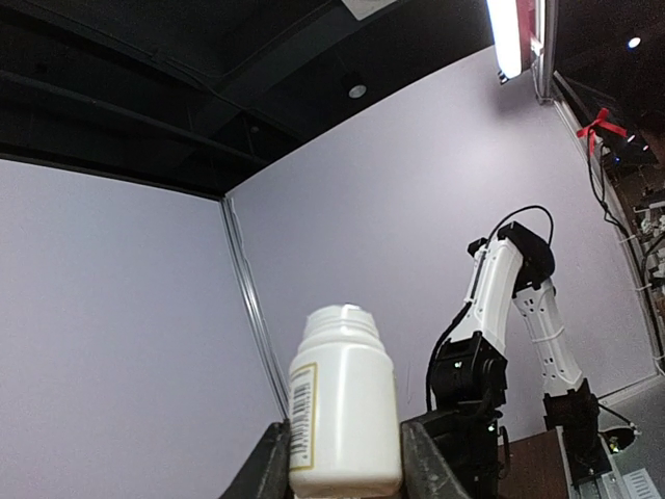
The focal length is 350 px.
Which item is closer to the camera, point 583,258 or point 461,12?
point 583,258

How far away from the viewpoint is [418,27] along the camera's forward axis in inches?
87.83

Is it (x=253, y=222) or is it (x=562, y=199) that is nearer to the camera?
(x=562, y=199)

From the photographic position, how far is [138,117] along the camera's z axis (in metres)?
2.06

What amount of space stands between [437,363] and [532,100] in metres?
0.71

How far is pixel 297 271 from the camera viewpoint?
3.387 feet

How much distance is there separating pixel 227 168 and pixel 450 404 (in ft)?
10.77

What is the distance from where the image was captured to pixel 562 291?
0.69 metres

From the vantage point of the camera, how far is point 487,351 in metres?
0.36

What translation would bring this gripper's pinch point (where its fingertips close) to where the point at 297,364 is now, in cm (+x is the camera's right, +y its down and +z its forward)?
(-1.4, -2.3, 0.5)

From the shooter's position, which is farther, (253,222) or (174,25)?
(174,25)

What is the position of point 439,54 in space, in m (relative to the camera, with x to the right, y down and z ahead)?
(0.775, -1.647, 2.405)

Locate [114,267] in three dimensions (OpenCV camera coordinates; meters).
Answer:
(-0.553, 0.018, 0.730)

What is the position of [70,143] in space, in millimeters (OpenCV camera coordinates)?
(-2046, -875, 1986)

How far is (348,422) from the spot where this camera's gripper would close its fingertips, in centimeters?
1.8

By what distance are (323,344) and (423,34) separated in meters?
2.90

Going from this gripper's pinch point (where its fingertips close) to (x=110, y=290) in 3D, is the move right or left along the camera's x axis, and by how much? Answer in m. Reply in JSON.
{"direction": "left", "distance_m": 0.546}

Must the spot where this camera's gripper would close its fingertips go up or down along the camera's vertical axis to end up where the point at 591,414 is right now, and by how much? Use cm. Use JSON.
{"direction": "down", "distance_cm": 20.0}

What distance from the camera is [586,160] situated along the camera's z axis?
651mm

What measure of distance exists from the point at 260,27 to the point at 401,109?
1795 mm

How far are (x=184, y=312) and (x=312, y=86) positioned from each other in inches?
97.59

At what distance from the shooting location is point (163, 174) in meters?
2.76

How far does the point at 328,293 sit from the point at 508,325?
0.49m

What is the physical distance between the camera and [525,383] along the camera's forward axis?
2.324 ft

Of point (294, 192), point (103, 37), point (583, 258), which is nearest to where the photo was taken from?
point (583, 258)

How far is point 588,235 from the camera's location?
25.94 inches

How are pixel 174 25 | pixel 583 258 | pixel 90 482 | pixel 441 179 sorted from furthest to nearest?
pixel 174 25 > pixel 441 179 > pixel 583 258 > pixel 90 482
